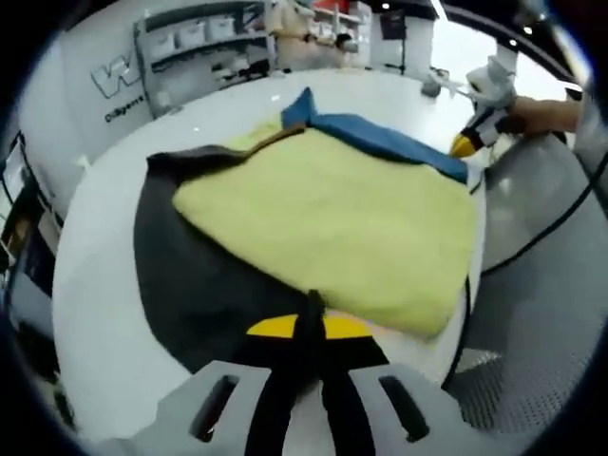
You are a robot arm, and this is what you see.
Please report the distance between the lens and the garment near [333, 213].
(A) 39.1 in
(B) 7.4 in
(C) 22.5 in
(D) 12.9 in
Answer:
(B) 7.4 in
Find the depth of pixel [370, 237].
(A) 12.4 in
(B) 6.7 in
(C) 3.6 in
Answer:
(B) 6.7 in
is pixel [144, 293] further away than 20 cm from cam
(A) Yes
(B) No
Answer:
(B) No
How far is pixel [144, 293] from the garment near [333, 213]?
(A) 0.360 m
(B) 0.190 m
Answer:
(B) 0.190 m
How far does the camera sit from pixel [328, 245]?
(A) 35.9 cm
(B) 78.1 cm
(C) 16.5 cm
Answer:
(C) 16.5 cm
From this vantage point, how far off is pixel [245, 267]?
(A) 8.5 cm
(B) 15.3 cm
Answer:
(B) 15.3 cm
